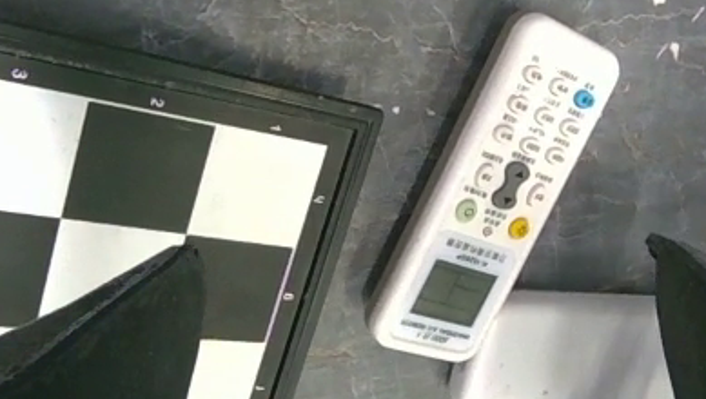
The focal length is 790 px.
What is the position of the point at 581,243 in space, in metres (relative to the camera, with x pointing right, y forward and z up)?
(0.099, 0.332, -0.019)

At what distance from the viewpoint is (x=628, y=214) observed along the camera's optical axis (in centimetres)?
33.5

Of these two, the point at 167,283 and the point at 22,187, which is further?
the point at 22,187

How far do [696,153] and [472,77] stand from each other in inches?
4.89

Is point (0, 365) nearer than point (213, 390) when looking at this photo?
Yes

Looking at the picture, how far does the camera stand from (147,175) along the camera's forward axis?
0.767ft

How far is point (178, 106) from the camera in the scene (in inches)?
9.02

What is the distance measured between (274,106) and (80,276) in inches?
2.94

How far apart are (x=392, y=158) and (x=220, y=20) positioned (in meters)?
0.08

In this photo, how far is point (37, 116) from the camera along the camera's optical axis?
217 millimetres

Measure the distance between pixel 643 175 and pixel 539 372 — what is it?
0.314ft

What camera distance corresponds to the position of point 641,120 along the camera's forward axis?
317 millimetres

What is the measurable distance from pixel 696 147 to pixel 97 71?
250mm

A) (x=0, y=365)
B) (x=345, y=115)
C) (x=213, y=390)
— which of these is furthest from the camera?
(x=213, y=390)

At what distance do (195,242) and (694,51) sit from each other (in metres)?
0.21

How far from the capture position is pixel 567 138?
27.9cm

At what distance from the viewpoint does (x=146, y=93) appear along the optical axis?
22.4cm

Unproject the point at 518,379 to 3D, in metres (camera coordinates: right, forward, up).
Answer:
(0.069, 0.324, -0.075)

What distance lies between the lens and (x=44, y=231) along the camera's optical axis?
0.753ft

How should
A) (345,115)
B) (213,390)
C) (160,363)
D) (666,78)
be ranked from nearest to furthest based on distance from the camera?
(160,363), (345,115), (213,390), (666,78)

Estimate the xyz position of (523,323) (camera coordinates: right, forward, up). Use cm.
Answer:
(6.9, 31.3, -5.0)

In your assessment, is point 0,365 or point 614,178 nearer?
point 0,365

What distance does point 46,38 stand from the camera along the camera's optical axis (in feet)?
0.69
